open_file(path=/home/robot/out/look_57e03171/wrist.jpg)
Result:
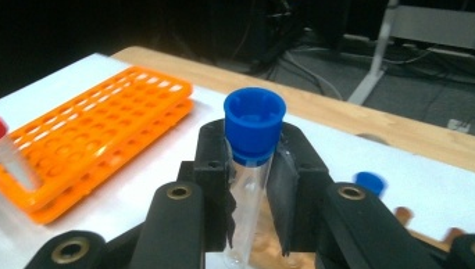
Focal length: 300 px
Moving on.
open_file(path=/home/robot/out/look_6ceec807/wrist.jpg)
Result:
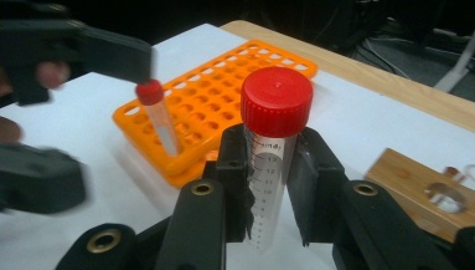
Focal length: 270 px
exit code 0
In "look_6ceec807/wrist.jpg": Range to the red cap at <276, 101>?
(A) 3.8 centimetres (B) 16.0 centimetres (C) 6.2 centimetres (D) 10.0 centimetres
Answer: C
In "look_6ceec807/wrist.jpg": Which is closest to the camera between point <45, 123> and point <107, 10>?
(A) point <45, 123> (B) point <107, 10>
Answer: A
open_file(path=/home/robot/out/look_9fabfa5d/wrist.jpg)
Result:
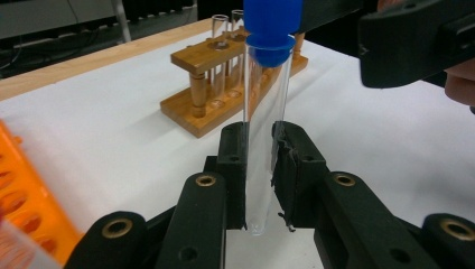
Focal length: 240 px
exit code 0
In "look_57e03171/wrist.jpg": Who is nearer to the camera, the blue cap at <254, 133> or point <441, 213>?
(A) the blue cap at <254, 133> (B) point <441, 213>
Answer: A
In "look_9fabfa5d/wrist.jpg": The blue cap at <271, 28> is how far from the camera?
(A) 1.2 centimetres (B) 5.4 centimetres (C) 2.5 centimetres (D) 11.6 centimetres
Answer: B
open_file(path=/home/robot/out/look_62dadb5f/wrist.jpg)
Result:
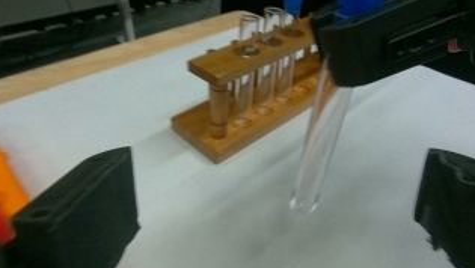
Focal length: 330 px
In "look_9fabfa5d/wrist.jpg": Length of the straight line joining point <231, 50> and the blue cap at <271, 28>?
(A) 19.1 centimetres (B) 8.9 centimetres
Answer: A
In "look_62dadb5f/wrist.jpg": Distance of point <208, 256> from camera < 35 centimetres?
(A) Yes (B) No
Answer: A
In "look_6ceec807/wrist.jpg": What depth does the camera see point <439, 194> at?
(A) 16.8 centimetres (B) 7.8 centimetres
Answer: A
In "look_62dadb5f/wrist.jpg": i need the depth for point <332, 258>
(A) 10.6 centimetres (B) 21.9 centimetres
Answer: B
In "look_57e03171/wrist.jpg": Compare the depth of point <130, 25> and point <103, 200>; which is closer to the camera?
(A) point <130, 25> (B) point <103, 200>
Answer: B
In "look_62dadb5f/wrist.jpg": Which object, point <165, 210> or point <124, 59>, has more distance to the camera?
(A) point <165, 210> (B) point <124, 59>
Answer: B
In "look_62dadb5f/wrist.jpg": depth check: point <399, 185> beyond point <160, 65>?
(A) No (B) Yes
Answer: A
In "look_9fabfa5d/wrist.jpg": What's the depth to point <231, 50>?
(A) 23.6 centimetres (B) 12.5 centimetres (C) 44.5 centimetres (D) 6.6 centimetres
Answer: A
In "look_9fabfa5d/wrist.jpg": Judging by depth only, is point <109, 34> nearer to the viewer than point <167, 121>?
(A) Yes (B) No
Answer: B
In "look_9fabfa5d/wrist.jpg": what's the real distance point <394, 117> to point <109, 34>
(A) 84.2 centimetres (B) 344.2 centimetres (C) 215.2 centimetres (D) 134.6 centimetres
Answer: C
